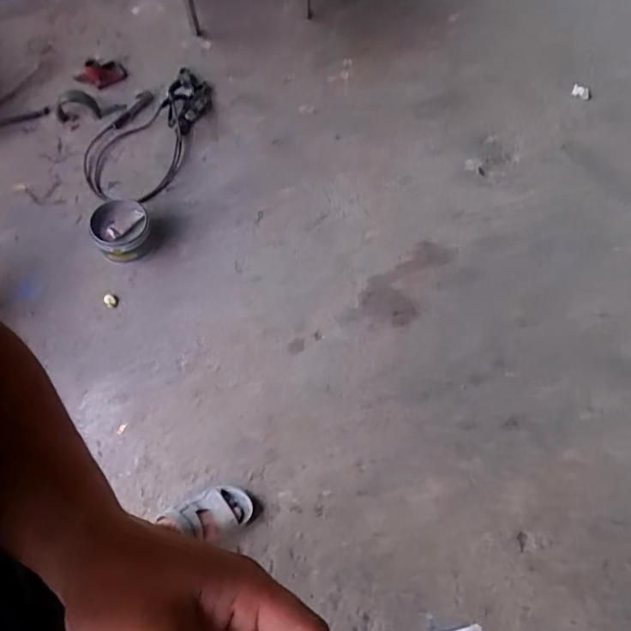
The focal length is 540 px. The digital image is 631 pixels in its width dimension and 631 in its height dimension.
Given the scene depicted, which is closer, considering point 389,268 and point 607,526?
point 607,526

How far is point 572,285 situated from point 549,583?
0.758 m

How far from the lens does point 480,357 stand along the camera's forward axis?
1.324 m

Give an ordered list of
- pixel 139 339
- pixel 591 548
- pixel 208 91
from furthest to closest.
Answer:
pixel 208 91
pixel 139 339
pixel 591 548

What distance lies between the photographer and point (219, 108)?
156.4 cm

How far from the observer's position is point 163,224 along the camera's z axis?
4.933 ft

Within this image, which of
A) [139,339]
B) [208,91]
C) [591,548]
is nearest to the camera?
[591,548]

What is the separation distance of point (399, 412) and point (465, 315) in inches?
11.94

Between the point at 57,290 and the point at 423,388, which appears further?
the point at 57,290

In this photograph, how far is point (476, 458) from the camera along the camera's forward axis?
1.242m

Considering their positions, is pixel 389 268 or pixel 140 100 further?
pixel 140 100

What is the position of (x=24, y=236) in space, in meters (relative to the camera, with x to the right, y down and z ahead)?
(-0.831, -0.226, 1.554)

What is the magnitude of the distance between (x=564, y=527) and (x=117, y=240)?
4.055ft

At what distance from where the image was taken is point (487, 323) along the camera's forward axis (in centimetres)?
136.0

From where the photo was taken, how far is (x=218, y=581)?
233 mm

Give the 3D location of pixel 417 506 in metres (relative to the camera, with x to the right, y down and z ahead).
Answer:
(0.226, 0.424, 1.210)

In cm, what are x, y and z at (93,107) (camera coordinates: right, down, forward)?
(-65.3, -61.2, 160.3)

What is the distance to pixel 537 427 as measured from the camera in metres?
1.271

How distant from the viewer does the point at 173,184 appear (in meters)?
1.510

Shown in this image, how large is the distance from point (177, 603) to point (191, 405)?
112.1 centimetres

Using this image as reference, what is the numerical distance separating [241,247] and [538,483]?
3.012 feet

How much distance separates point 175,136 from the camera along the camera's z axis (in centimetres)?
155.3

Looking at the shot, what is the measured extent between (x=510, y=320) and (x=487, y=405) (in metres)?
0.237
